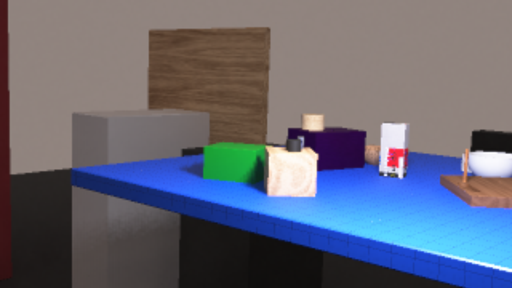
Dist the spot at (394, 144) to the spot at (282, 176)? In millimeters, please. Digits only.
278
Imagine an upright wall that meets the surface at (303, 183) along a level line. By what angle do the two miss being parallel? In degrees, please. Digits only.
0
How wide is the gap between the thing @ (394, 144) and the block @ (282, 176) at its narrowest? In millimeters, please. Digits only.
185
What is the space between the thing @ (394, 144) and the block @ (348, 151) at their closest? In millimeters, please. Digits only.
70
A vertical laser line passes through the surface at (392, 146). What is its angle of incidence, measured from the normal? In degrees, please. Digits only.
90
